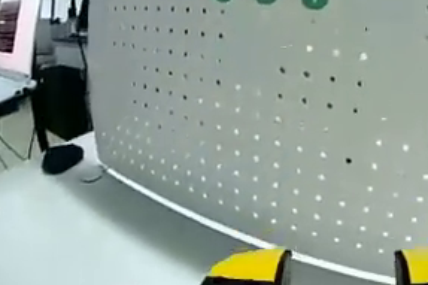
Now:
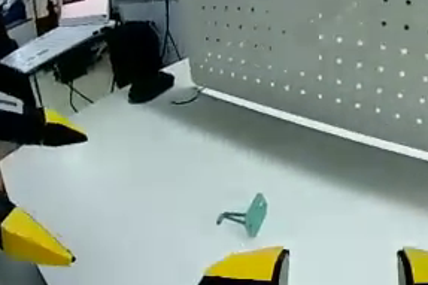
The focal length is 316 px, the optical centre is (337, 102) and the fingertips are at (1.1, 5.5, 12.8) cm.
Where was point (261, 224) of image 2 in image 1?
out of view
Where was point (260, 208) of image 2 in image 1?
out of view
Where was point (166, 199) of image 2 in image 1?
[66, 281]
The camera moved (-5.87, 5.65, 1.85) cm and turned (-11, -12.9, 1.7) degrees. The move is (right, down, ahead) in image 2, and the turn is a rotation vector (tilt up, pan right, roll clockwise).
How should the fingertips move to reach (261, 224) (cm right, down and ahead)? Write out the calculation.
Same point in image 1: out of view, so can't triangulate
Depth ≈ 27.2 cm
Right of the camera ≈ -7.0 cm
Down from the camera ≈ 11.3 cm
Offset = (right, down, depth) - fingertips = (-7.0, 11.3, 27.2) - (1.1, 5.5, 12.8) = (-8.1, 5.8, 14.4) cm
Between the fingers? no
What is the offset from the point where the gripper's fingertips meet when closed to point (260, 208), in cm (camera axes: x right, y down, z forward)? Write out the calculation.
Same point in image 1: out of view, so can't triangulate
Depth ≈ 27.3 cm
Right of the camera ≈ -7.1 cm
Down from the camera ≈ 9.7 cm
Offset = (right, down, depth) - fingertips = (-7.1, 9.7, 27.3) - (1.1, 5.5, 12.8) = (-8.2, 4.2, 14.5) cm
Between the fingers? no
